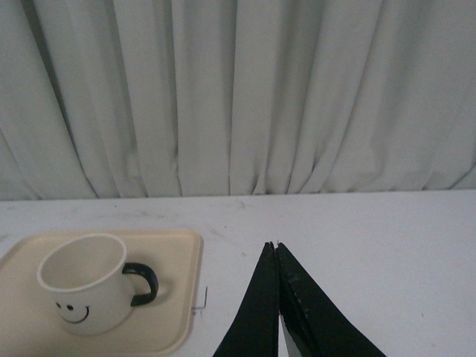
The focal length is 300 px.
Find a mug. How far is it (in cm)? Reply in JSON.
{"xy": [83, 273], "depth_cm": 37.3}
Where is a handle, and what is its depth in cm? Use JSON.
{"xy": [131, 268], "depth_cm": 33.7}
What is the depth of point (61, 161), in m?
0.545
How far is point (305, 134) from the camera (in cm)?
52.8
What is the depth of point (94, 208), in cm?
58.0
